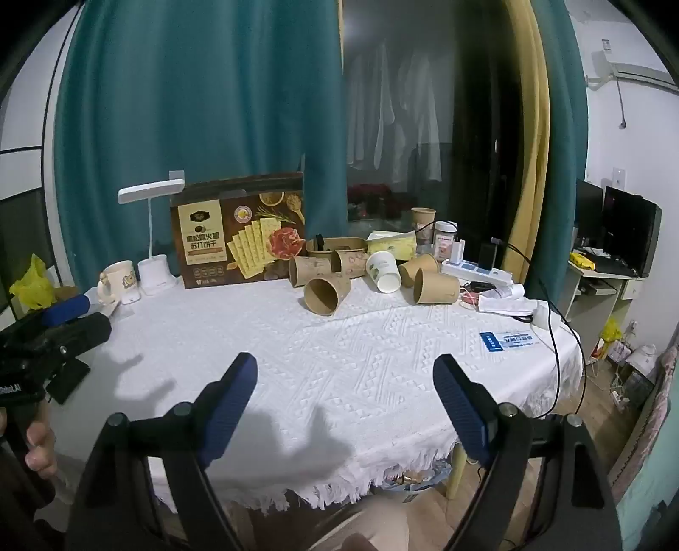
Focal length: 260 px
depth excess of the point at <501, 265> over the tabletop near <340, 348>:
20 in.
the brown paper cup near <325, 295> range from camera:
21 in.
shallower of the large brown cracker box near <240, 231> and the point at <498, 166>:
The large brown cracker box near <240, 231>.
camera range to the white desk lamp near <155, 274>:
23 in.
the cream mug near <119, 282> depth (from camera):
20 in.
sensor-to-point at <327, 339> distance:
17 in.
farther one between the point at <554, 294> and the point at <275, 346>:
The point at <554, 294>.
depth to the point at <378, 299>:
22 in.
